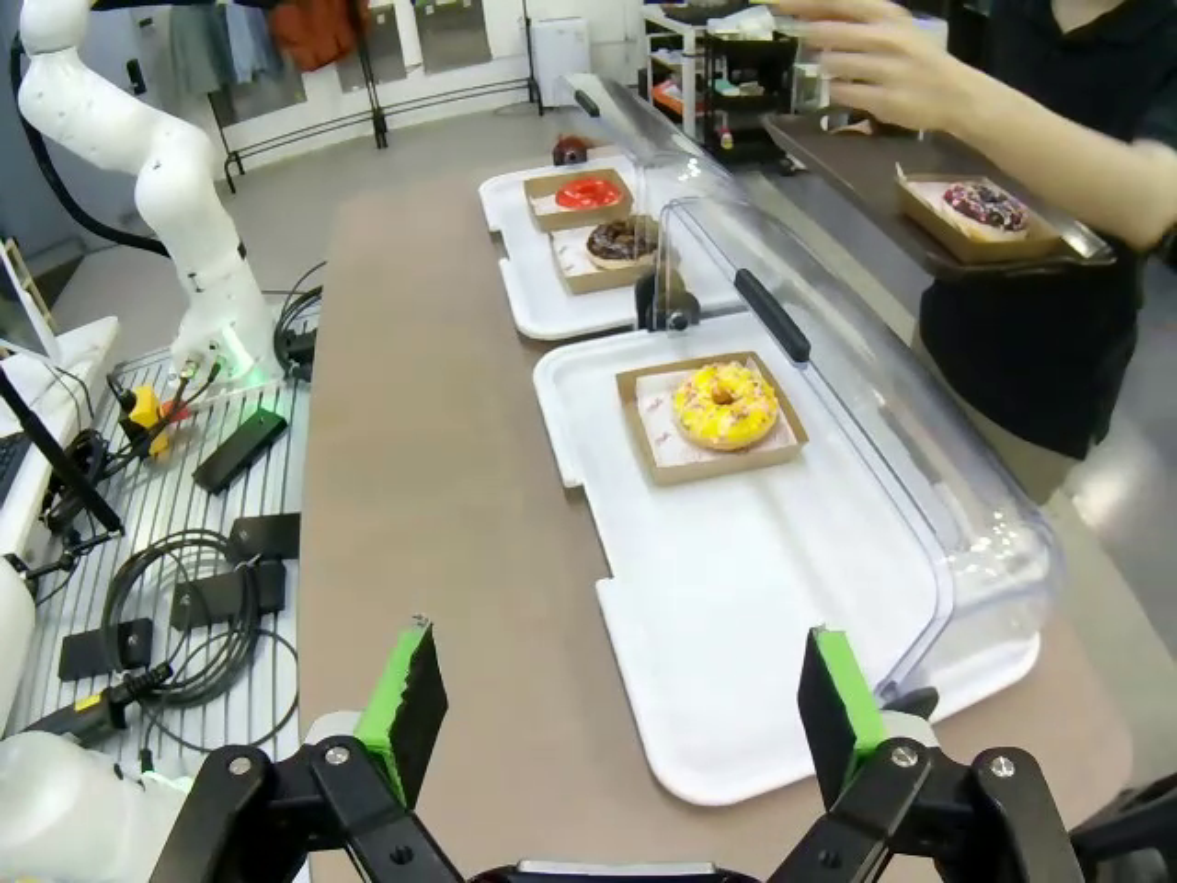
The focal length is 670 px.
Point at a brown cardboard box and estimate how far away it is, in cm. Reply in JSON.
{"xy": [738, 460], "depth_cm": 55.7}
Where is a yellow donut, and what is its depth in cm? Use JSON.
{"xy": [725, 405], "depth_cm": 57.7}
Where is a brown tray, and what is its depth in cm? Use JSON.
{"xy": [856, 164], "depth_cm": 64.6}
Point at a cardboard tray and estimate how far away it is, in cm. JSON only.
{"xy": [1043, 240], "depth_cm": 49.6}
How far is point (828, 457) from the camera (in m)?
0.569
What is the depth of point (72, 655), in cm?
61.5
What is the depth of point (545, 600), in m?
0.499
